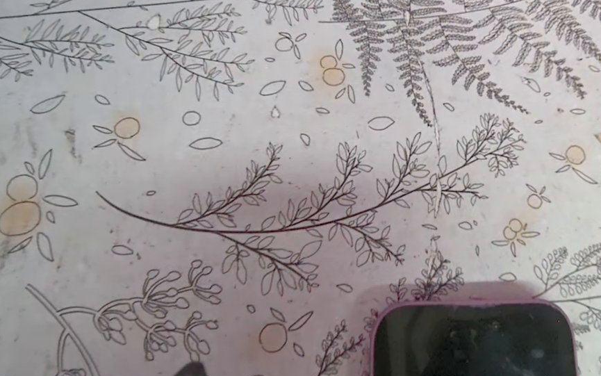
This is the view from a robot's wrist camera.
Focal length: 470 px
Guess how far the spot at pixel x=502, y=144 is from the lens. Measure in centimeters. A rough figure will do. 18
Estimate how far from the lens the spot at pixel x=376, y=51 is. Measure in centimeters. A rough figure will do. 19
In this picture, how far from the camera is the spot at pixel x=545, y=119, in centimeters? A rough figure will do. 18
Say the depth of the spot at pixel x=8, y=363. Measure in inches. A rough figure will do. 7
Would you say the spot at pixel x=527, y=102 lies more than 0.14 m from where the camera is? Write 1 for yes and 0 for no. 1
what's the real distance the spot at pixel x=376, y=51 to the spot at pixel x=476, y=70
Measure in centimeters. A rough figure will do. 4
